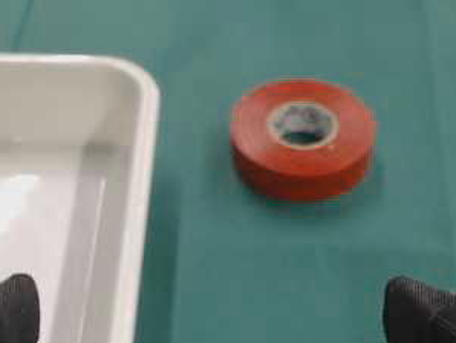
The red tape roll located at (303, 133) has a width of 3 inches.
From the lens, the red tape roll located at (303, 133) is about 21 inches away.
